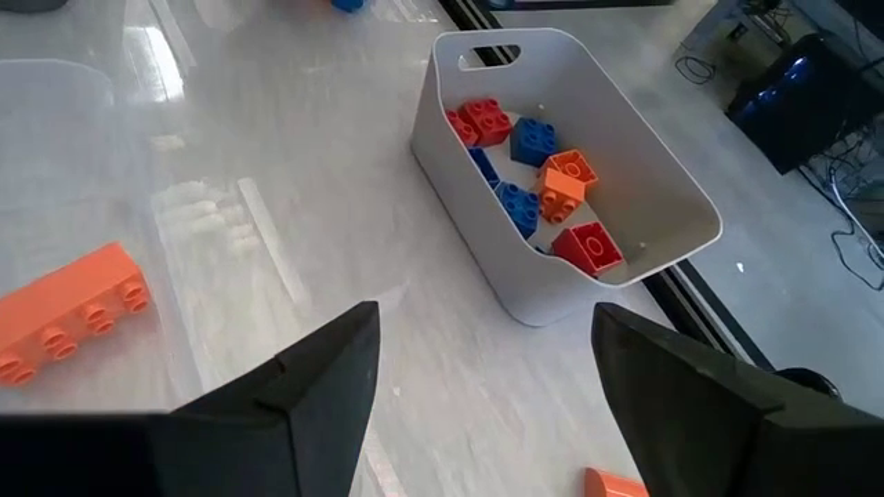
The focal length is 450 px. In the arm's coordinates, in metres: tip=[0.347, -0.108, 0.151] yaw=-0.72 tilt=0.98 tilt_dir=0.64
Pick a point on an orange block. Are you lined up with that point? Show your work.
Orange block: at (60, 311)
Where the gripper would land if it went straight down: (374, 443)
Offset right in the image ≈ -0.137 m
Offset up in the image ≈ 0.032 m
Image right, in the arm's axes = (cos(yaw), sin(yaw)) = (cos(-0.72), sin(-0.72)) = (0.752, -0.659)
Image up, in the arm's axes = (-sin(yaw), cos(yaw)) = (0.659, 0.752)
Move = offset right × image right + offset up × image up = -0.137 × (0.752, -0.659) + 0.032 × (0.659, 0.752) = (-0.082, 0.114) m
Goal = tip + move = (0.347, -0.108) + (-0.082, 0.114) = (0.265, 0.006) m
Length of the move = √((-0.082)² + 0.114²) = 0.140 m
Lined up (within 0.02 m)? 0.140 ≥ 0.02, so no
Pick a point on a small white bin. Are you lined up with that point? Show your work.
Small white bin: at (655, 211)
Where the gripper would land if it went straight down: (374, 443)
Offset right in the image ≈ 0.183 m
Offset up in the image ≈ 0.159 m
Image right, in the arm's axes = (cos(yaw), sin(yaw)) = (cos(-0.72), sin(-0.72)) = (0.752, -0.659)
Image up, in the arm's axes = (-sin(yaw), cos(yaw)) = (0.659, 0.752)
Move = offset right × image right + offset up × image up = 0.183 × (0.752, -0.659) + 0.159 × (0.659, 0.752) = (0.242, -0.001) m
Goal = tip + move = (0.347, -0.108) + (0.242, -0.001) = (0.589, -0.109) m
Length of the move = √(0.242² + (-0.001)²) = 0.242 m
Lined up (within 0.02 m)? 0.242 ≥ 0.02, so no
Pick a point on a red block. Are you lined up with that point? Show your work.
Red block: at (584, 246)
Where the gripper would land if it went straight down: (374, 443)
Offset right in the image ≈ 0.116 m
Offset up in the image ≈ 0.115 m
Image right, in the arm's axes = (cos(yaw), sin(yaw)) = (cos(-0.72), sin(-0.72)) = (0.752, -0.659)
Image up, in the arm's axes = (-sin(yaw), cos(yaw)) = (0.659, 0.752)
Move = offset right × image right + offset up × image up = 0.116 × (0.752, -0.659) + 0.115 × (0.659, 0.752) = (0.163, 0.010) m
Goal = tip + move = (0.347, -0.108) + (0.163, 0.010) = (0.510, -0.098) m
Length of the move = √(0.163² + 0.010²) = 0.163 m
Lined up (within 0.02 m)? 0.163 ≥ 0.02, so no
